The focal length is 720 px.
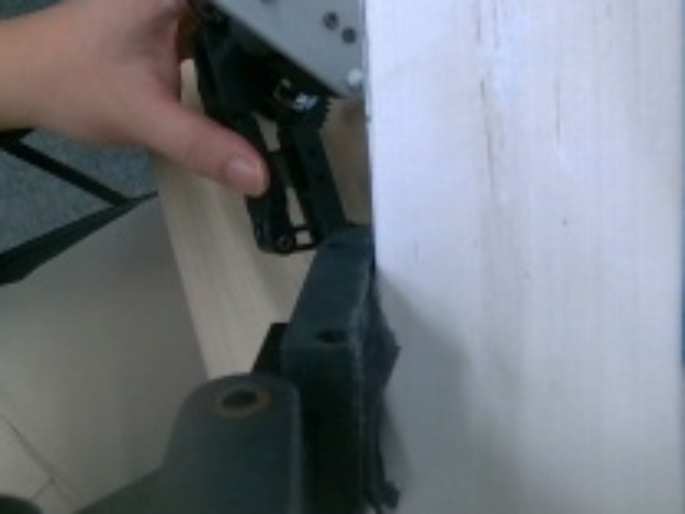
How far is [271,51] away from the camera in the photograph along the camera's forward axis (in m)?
0.247

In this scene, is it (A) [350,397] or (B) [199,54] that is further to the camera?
(B) [199,54]

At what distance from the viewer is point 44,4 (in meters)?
1.420

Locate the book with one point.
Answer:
(528,255)

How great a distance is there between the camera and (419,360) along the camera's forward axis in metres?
0.085

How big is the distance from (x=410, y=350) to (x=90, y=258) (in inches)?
15.56

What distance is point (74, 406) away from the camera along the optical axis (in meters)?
0.408

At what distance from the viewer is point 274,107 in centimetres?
27.3

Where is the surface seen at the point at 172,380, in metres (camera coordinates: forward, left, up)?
(0.413, 0.092, -0.068)

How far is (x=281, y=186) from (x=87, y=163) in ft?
3.426

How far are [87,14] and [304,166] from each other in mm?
97

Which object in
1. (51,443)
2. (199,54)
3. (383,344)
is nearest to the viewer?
(383,344)

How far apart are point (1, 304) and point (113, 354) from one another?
0.275 ft

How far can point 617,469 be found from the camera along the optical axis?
74 mm

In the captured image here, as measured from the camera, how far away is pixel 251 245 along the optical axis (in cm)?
34.5

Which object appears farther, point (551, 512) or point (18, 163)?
point (18, 163)

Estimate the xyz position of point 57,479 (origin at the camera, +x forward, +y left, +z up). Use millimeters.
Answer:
(402, 149, -118)

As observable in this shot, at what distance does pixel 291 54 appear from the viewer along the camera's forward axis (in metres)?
0.215
